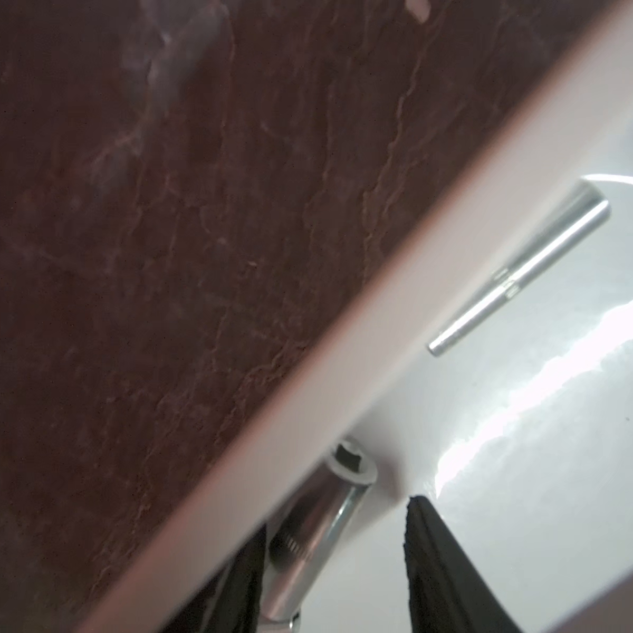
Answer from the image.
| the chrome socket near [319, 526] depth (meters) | 0.09 |
